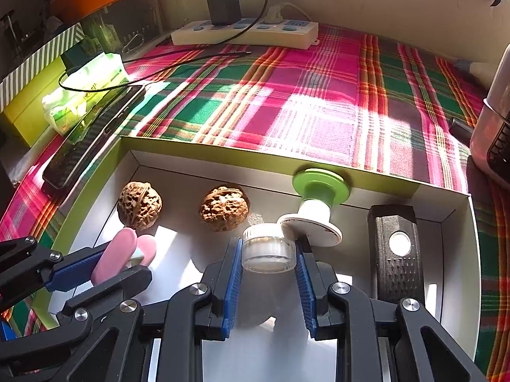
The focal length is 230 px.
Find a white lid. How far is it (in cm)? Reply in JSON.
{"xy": [270, 230], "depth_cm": 11.1}
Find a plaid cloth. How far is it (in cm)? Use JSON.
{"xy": [363, 101], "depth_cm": 20.7}
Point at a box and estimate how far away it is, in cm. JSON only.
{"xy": [268, 373], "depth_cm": 9.0}
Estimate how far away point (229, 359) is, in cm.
9.6
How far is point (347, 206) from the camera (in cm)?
13.9
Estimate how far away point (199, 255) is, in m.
0.131
